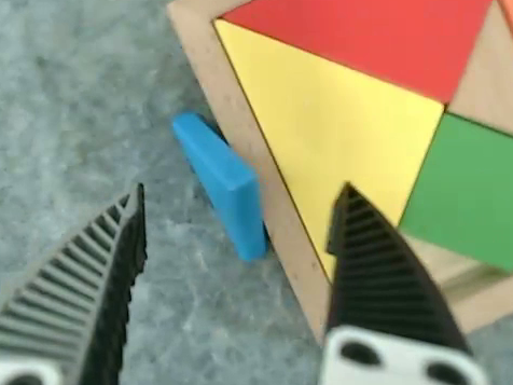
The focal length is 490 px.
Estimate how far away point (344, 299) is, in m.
0.08
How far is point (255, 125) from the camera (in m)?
0.13
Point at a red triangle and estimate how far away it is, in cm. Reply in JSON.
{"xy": [384, 9], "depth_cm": 12.7}
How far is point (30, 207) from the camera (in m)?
0.13
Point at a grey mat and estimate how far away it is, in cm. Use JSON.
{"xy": [17, 43], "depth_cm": 13.4}
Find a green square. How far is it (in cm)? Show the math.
Location: (474, 193)
Endpoints: (456, 251), (501, 133)
Size in pixels = √((501 - 456)² + (251 - 133)²) = 126 px
True size ≈ 3.3 cm
Distance from the camera = focal length · true size / size in pixels = 490 · 3.3 / 126 = 12.8 cm
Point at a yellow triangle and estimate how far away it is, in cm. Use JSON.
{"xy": [329, 129], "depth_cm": 12.8}
